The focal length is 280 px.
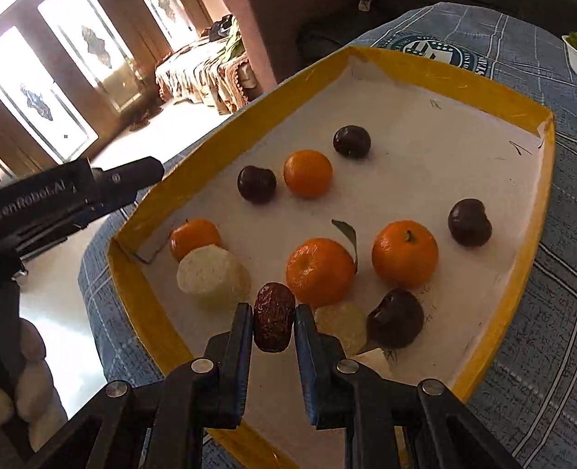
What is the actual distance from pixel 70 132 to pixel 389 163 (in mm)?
3006

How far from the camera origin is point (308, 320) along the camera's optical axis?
10.3cm

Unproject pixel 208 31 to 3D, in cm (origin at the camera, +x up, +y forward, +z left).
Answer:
(182.8, 198.0, 68.1)

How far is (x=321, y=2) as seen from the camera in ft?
3.410

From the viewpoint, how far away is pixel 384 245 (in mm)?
139

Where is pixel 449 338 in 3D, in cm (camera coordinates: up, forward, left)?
(-5.4, 12.6, -8.7)

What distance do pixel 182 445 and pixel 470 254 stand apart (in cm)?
17.1

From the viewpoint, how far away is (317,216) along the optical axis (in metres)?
0.190

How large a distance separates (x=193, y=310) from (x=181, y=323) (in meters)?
0.012

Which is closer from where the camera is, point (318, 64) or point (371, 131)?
point (371, 131)

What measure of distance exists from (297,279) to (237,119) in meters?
0.150

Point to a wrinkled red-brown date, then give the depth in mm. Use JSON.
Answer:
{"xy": [272, 322], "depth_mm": 111}

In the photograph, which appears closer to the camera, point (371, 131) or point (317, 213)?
point (317, 213)

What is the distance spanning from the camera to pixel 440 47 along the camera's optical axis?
0.915 feet

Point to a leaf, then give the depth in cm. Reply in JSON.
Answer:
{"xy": [348, 233], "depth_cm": 17.6}

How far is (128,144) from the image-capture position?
2.141m

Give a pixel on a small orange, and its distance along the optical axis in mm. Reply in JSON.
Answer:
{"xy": [194, 237], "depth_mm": 170}

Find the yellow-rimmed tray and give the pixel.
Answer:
(542,197)

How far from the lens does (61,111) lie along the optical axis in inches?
72.46

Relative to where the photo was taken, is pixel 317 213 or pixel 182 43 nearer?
pixel 317 213

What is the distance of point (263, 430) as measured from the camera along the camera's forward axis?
0.122 metres
